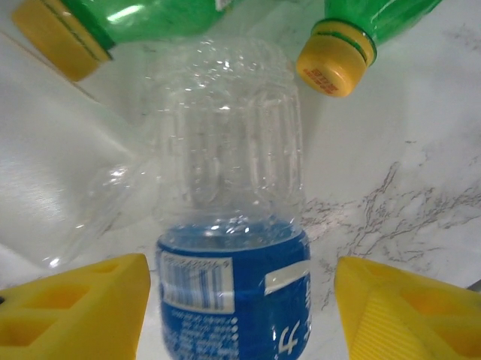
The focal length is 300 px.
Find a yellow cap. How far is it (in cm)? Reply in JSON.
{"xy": [46, 22], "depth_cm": 10.0}
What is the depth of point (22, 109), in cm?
9.4
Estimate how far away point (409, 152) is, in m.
0.178
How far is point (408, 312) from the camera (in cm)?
6.2
